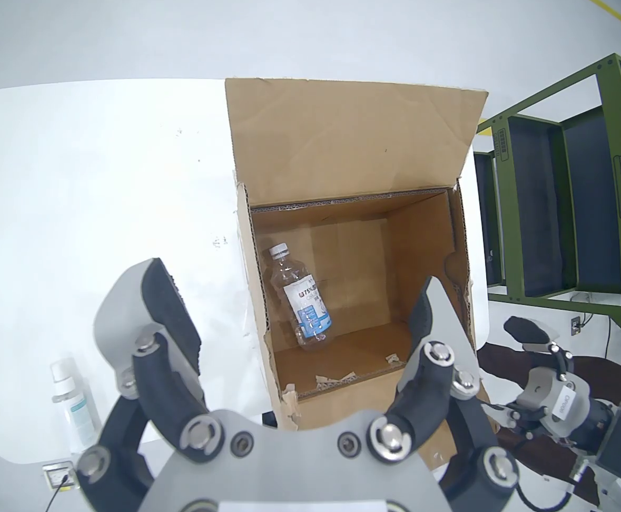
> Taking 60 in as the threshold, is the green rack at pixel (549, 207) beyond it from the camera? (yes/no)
No.
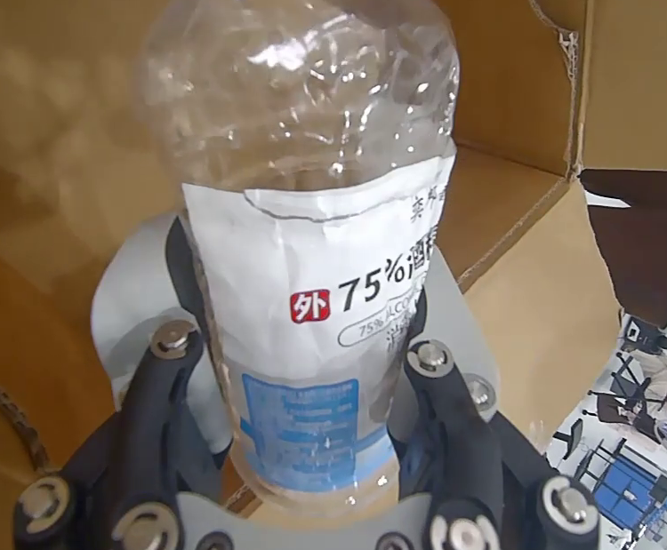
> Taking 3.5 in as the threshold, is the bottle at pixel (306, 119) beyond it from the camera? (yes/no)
No.
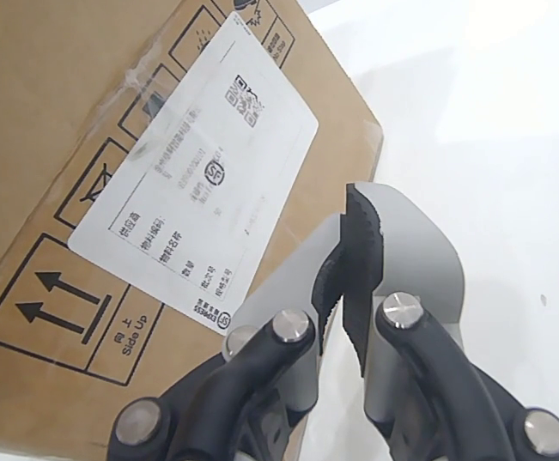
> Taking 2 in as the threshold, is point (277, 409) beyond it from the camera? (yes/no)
Yes.
